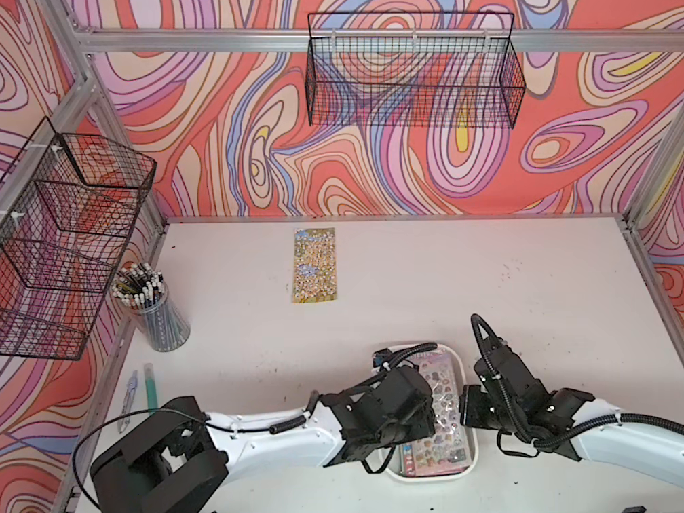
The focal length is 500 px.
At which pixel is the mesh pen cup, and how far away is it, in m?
(167, 330), 0.957 m
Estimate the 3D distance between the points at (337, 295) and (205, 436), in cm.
62.3
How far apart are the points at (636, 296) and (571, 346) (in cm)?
21.7
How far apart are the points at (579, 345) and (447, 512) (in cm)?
43.0
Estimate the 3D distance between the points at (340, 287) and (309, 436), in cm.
55.1
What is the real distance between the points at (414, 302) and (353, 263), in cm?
17.0
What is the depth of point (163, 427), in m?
0.47
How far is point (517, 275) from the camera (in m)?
1.12
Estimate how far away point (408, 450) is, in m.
0.84
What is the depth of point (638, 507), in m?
0.68
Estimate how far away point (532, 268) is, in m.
1.13
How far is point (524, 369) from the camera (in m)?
0.68
